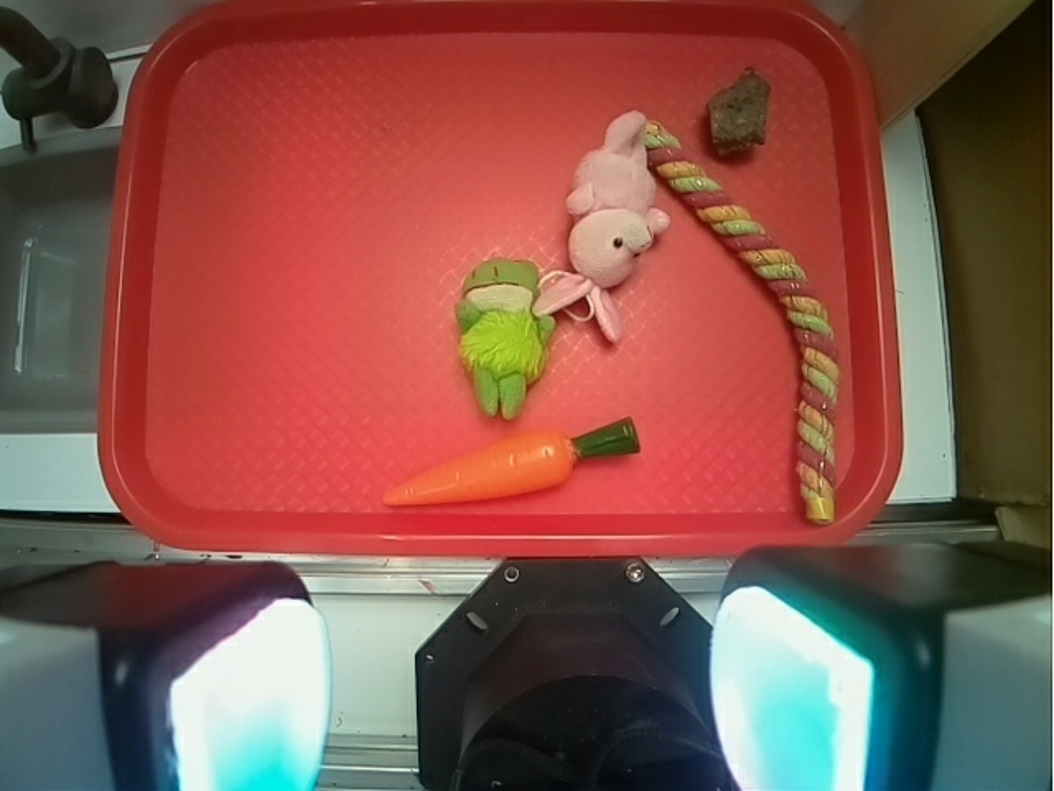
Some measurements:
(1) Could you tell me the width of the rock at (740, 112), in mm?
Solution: 32
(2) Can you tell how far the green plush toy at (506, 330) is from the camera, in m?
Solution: 0.255
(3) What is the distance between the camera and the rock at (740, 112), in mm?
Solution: 277
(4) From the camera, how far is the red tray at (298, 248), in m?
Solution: 0.289
